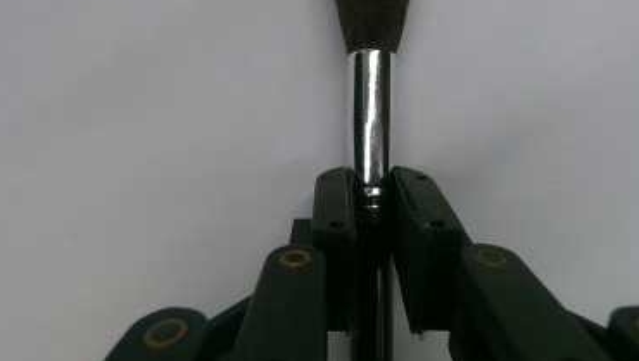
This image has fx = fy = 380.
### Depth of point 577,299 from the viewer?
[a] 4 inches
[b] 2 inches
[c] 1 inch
[a]

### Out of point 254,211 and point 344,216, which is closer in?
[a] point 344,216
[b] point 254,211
[a]

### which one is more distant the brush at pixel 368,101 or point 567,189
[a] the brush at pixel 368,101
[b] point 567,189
[b]

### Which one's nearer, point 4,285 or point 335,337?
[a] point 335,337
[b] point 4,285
[a]

